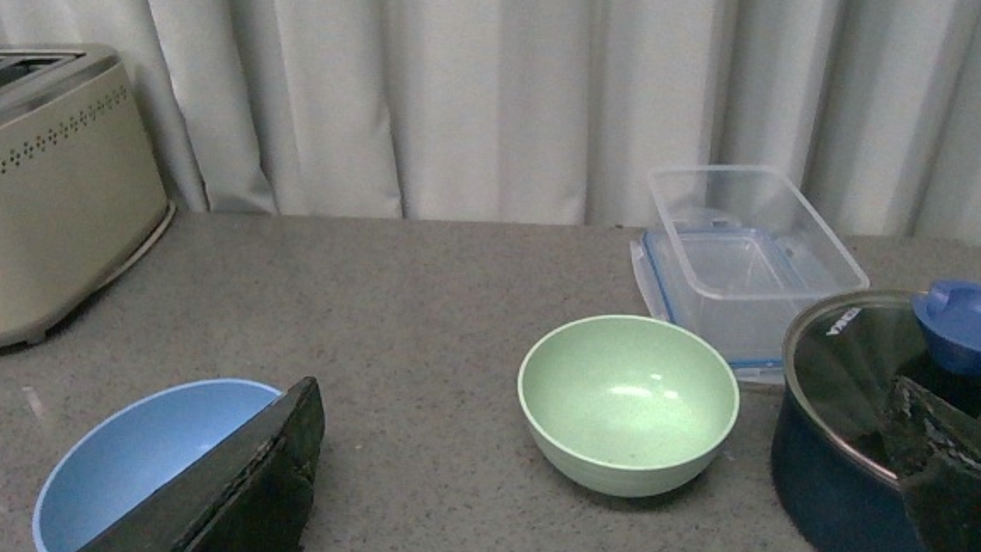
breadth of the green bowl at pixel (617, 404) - 5.1 inches
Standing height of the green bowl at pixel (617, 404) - 2.3 inches
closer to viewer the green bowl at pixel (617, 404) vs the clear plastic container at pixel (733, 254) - the green bowl
